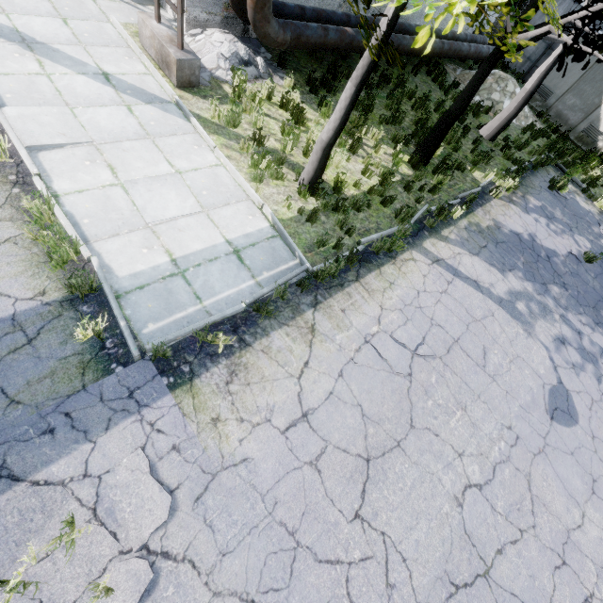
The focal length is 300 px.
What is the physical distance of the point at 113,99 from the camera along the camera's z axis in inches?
238

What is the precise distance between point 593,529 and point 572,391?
8.55 ft

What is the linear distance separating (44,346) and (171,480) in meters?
2.22

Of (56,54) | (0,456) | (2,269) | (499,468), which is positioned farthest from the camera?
(56,54)

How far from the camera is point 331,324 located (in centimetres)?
525

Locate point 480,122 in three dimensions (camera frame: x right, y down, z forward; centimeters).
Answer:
(773, -768, 1298)

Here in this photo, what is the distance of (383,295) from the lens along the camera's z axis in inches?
237

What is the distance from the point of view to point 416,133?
9.70 m

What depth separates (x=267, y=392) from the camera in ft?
14.1

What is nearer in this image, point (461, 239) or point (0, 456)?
point (0, 456)

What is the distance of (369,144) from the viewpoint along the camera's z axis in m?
8.75

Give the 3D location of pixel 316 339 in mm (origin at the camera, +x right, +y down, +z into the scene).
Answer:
(242, 633, 5000)

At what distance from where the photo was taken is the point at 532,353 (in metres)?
6.75

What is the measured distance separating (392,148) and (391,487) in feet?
29.0

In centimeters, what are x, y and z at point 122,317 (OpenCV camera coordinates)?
(-237, 21, 398)

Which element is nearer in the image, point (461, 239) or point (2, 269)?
point (2, 269)

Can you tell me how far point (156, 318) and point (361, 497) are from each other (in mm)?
3729

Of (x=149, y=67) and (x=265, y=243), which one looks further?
(x=149, y=67)

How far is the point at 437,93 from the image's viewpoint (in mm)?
12859

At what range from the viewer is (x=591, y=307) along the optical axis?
28.3ft

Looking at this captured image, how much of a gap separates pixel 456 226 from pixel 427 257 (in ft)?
6.45

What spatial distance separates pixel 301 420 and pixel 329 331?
1559 millimetres

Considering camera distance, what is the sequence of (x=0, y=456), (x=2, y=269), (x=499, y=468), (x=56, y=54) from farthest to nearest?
1. (x=56, y=54)
2. (x=499, y=468)
3. (x=2, y=269)
4. (x=0, y=456)
